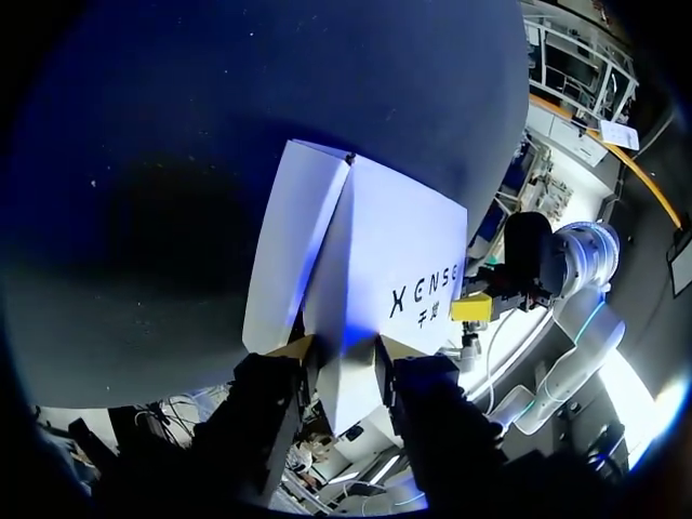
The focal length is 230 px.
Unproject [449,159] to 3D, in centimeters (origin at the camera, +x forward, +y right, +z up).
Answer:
(21.4, 10.9, 10.2)

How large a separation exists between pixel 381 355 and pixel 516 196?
15.073 ft

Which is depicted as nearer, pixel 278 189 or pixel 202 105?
pixel 202 105

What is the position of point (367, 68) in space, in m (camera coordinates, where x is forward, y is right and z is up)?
(0.092, 0.010, 0.099)

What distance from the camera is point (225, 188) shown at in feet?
0.281

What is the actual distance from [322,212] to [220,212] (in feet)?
0.163

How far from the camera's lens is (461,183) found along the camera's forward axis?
11.05 inches

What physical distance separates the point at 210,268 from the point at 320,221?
0.067 metres

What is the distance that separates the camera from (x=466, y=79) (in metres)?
0.151

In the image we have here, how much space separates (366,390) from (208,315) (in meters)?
0.101

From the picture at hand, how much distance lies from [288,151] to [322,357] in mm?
94

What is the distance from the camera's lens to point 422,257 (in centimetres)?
12.6

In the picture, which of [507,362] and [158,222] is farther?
[507,362]

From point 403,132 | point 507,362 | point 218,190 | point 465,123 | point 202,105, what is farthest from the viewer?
point 507,362

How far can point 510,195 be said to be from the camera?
3.374 metres

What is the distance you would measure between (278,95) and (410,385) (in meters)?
0.120

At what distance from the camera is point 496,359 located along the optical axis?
365.0 centimetres

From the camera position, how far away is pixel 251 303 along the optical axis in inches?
4.69

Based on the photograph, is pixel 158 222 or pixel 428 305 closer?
pixel 158 222

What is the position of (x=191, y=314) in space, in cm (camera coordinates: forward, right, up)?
(10.6, -9.0, -3.5)

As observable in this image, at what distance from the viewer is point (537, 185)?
10.375ft

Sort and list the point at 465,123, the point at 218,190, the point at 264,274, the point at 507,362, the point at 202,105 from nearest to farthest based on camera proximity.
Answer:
1. the point at 202,105
2. the point at 218,190
3. the point at 264,274
4. the point at 465,123
5. the point at 507,362

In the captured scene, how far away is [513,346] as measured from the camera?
11.406 feet
